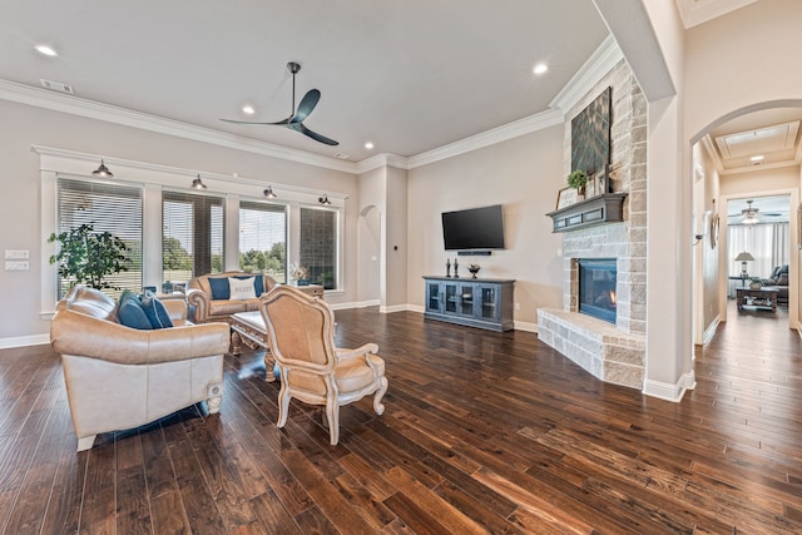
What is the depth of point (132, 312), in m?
2.46
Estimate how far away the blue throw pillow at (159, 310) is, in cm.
269.7
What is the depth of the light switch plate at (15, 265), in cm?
441.4
